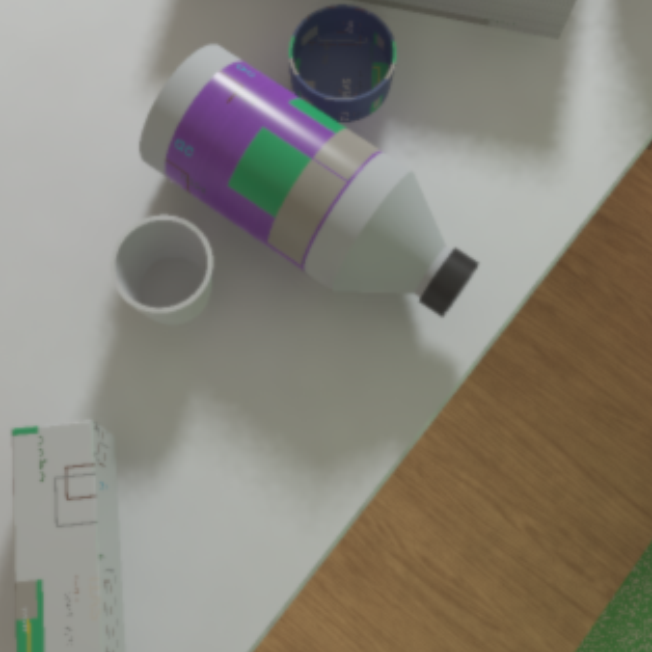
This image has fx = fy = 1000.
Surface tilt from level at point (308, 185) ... 16 deg
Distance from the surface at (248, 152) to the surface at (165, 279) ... 0.085 metres
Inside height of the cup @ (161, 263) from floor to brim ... 0.040 metres
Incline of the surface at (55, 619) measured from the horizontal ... 0 deg
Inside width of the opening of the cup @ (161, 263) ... 0.041 metres
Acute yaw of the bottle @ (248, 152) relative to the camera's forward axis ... 59 deg
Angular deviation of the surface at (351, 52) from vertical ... 90 deg
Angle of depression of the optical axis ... 76 deg
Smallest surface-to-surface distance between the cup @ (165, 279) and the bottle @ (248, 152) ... 0.015 metres
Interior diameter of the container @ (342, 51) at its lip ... 0.050 metres
